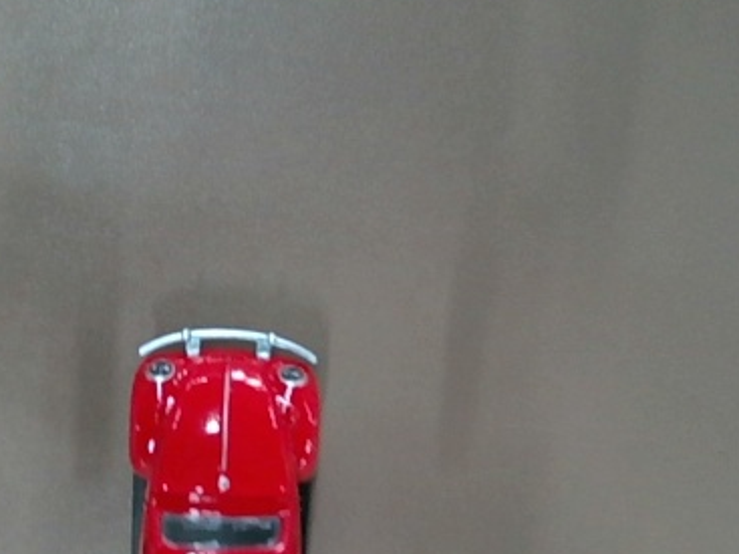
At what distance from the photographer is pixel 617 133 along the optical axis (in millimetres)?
214

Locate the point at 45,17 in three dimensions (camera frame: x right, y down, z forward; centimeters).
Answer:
(-7.7, -6.2, 18.5)

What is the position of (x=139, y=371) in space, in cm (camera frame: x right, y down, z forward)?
(-5.5, 2.2, 18.0)

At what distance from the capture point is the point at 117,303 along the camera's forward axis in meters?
0.189

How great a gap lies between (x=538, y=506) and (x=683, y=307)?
2.57 inches

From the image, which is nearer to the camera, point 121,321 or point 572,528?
point 121,321

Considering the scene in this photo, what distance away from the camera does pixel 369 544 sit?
203 millimetres

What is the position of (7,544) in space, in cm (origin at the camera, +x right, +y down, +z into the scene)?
(-9.2, 6.8, 18.3)

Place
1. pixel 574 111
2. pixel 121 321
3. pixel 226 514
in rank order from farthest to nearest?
1. pixel 574 111
2. pixel 121 321
3. pixel 226 514

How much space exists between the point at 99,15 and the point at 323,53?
54 mm

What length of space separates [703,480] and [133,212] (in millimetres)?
168

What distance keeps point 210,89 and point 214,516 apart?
102 mm

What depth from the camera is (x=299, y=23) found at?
0.646ft

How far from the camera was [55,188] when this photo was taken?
18.5 cm

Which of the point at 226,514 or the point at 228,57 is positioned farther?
the point at 228,57

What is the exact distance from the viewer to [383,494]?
203 millimetres

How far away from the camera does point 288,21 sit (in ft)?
0.644

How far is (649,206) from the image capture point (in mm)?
216

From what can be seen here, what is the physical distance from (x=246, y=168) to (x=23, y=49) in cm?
6.0

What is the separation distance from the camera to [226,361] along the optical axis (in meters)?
0.181

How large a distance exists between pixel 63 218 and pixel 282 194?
0.178ft

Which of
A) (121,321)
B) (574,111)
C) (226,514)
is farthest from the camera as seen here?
(574,111)
